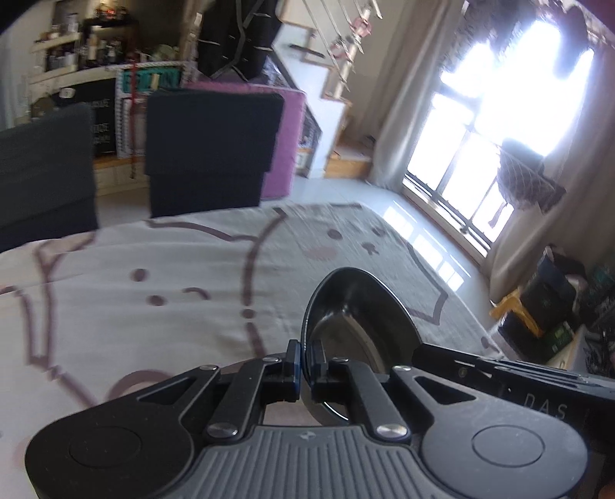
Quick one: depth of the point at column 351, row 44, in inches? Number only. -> 58.5
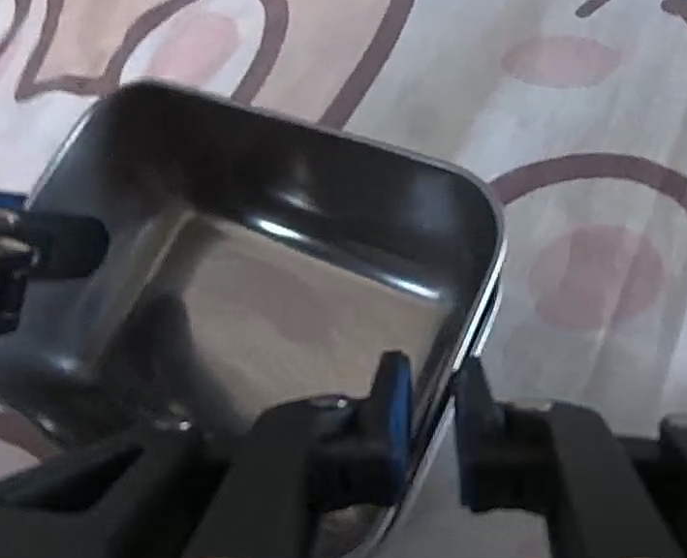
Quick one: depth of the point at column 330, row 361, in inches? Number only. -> 7.9
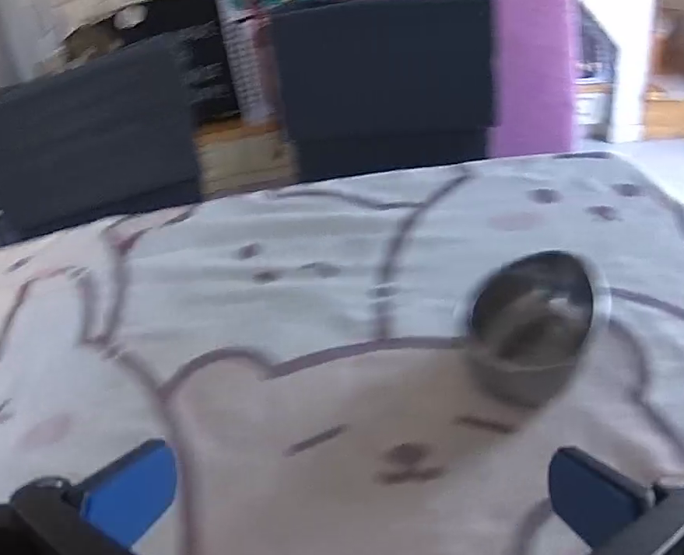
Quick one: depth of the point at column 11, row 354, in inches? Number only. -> 17.0
